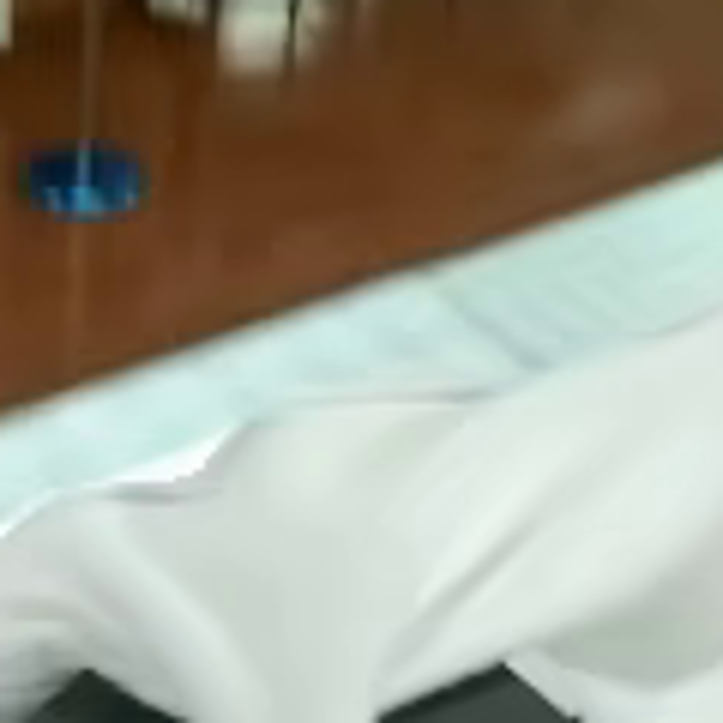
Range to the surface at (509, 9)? 2.84 m
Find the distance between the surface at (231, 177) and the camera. 2.16 m
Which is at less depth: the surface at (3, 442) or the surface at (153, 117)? the surface at (3, 442)
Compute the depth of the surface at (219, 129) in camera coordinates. 2.26 m
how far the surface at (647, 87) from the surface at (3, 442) 1.92 m
